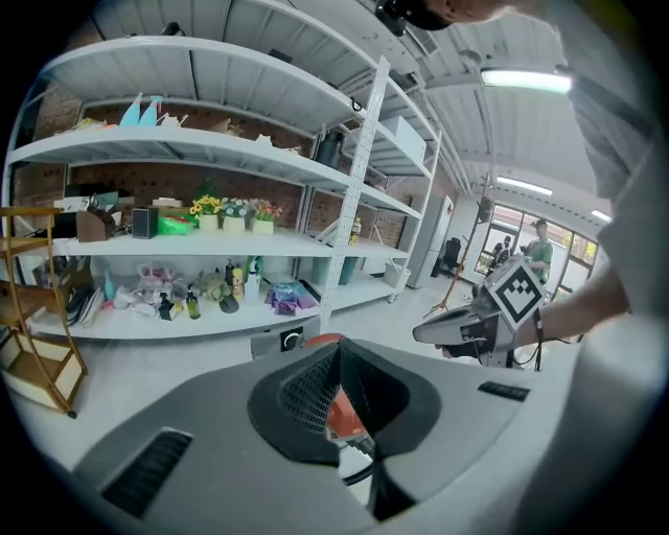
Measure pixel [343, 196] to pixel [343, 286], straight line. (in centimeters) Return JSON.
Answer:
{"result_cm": 94.2}
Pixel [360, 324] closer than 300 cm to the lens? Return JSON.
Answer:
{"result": true}
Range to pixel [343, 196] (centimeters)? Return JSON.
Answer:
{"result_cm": 160.7}
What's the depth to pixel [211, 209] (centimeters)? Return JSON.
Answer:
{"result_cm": 68.4}
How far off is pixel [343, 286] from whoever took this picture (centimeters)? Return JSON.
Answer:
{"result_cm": 150.4}
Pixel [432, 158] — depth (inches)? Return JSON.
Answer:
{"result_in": 51.7}
